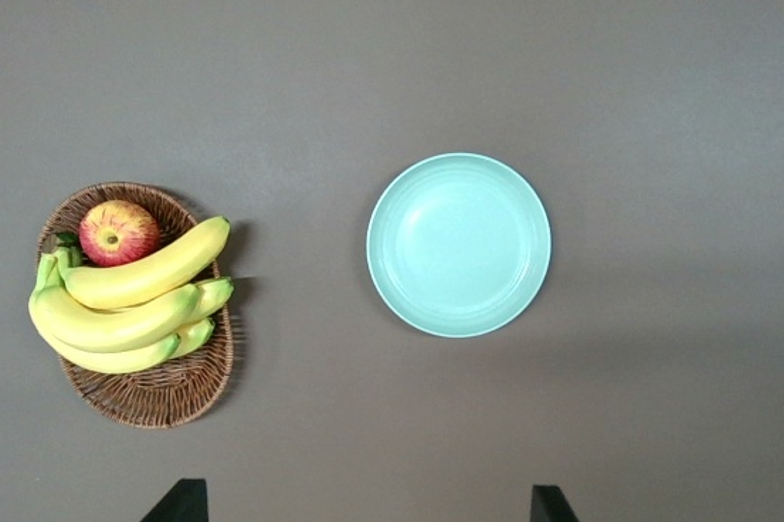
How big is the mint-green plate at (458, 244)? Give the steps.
True size ≈ 19.8 cm
Opposite edges: (459, 153), (459, 336)
Size in the image = 336 - 153 = 183 px
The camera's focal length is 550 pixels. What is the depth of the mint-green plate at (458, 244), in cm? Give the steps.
Depth = focal length · true size / size in the image = 550 · 19.8 / 183 = 59.5 cm
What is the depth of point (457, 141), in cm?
60.0
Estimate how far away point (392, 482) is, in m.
0.671
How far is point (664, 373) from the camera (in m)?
0.638
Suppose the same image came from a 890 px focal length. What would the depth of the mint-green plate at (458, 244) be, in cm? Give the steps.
Depth = focal length · true size / size in the image = 890 · 19.8 / 183 = 96.3 cm
